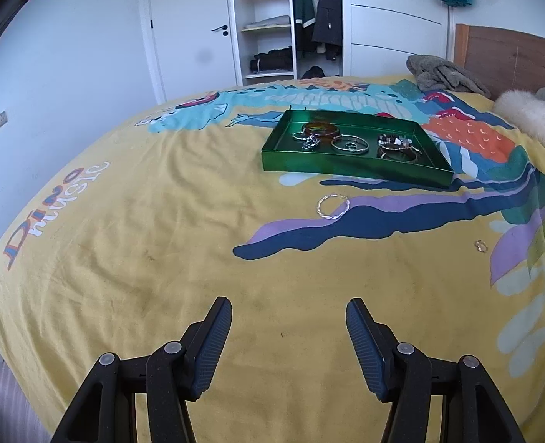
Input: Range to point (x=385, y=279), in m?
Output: About 0.204 metres.
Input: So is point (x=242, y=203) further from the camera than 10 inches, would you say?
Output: Yes.
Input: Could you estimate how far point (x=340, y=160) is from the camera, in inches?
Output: The depth is 12.6 inches.
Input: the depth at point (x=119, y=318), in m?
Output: Around 0.195 metres.
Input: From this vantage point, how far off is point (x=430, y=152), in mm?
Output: That's 359 millimetres.
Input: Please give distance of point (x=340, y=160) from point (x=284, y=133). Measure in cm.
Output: Approximately 17.8 centimetres.
